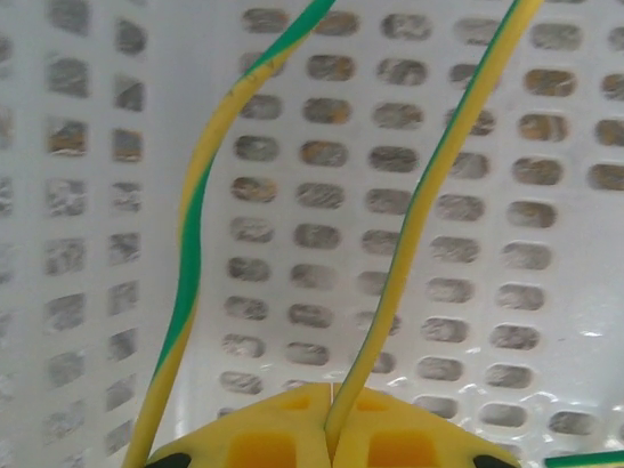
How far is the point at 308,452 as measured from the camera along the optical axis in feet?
0.208

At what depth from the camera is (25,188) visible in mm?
72

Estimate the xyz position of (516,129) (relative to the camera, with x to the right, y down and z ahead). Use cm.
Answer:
(4.4, -2.3, 9.5)

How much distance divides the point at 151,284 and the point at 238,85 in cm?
4.9

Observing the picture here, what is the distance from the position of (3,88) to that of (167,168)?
36 mm

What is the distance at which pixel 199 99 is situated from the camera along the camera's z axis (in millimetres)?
102

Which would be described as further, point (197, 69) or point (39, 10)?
point (197, 69)

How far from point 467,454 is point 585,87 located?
0.259 feet

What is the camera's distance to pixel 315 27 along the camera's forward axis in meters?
0.100

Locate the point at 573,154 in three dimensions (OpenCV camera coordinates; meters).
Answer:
(0.057, -0.017, 0.095)

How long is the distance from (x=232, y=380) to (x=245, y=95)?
0.223 feet

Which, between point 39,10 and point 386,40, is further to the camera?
point 386,40

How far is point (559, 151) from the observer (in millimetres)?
95

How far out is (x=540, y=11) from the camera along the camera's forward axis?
9.3 cm

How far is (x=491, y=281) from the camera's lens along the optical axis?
99 mm

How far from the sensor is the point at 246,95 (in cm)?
10.2

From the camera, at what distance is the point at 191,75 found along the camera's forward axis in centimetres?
10.1

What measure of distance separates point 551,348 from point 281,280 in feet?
0.209

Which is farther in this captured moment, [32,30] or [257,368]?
[257,368]

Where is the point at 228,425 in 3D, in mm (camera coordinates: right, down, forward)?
(-13, 31, 72)

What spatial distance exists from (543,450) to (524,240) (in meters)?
0.050
